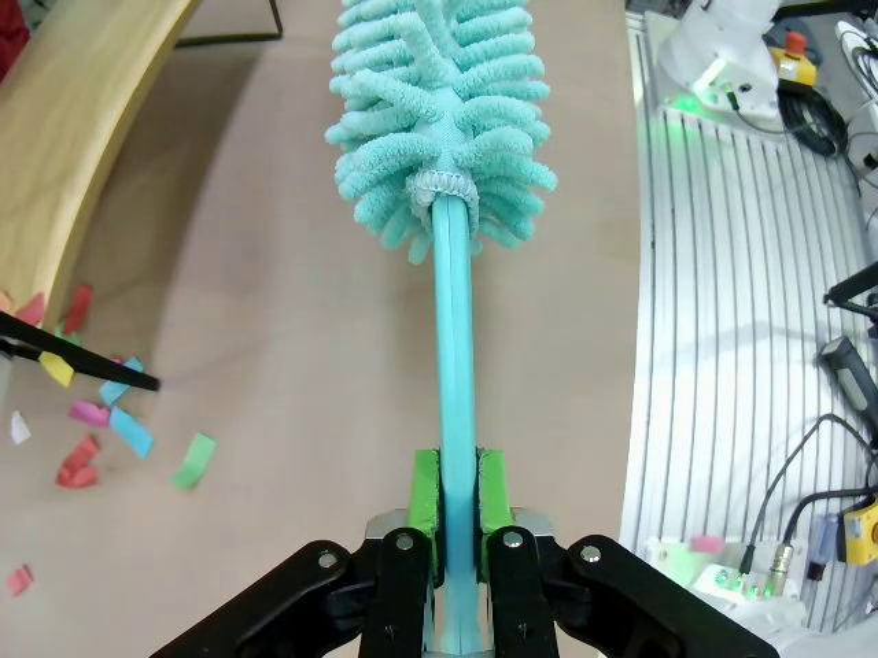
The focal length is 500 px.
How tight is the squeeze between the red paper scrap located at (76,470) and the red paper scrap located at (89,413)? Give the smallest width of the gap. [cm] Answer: 1.0
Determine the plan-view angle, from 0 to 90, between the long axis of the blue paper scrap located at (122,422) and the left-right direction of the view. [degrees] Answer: 33
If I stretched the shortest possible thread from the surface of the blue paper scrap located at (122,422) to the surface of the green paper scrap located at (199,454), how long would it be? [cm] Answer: 3.3
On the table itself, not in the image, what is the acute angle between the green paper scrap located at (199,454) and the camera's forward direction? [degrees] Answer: 23
